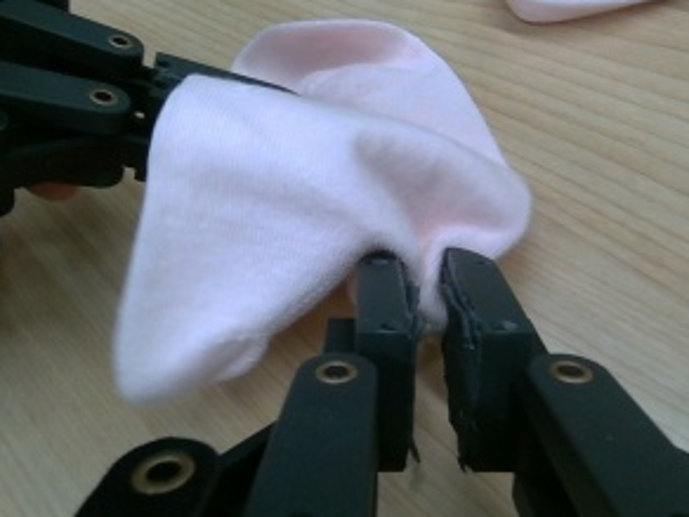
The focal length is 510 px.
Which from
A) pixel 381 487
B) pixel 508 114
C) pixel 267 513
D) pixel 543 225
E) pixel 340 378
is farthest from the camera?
pixel 508 114

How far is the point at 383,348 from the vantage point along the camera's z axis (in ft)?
0.240

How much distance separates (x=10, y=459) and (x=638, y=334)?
153mm

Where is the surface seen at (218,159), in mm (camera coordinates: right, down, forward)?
(-20, -16, 84)

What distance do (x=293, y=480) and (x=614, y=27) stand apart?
166mm

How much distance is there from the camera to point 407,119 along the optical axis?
0.136m

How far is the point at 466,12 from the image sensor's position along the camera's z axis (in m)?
0.176

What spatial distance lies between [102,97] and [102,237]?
0.233ft

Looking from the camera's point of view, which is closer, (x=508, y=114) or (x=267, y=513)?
(x=267, y=513)

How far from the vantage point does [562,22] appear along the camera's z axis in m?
0.161

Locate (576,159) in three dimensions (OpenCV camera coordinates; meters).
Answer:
(0.063, -0.027, 0.134)

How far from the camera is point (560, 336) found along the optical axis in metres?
0.111

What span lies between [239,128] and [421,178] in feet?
0.112

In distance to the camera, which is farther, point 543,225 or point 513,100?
point 513,100

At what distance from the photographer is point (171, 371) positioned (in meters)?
0.090

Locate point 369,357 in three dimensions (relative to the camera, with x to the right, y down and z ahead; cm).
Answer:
(0.4, 1.4, 7.4)

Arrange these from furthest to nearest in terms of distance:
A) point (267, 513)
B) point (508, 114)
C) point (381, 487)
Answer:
point (508, 114)
point (381, 487)
point (267, 513)

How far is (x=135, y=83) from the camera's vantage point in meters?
0.113

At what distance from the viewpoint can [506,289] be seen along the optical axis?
0.273 ft

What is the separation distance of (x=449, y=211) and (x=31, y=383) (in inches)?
4.75

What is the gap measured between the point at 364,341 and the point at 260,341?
2.5 centimetres

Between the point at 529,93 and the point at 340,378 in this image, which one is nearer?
the point at 340,378

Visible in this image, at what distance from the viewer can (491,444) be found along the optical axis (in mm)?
74
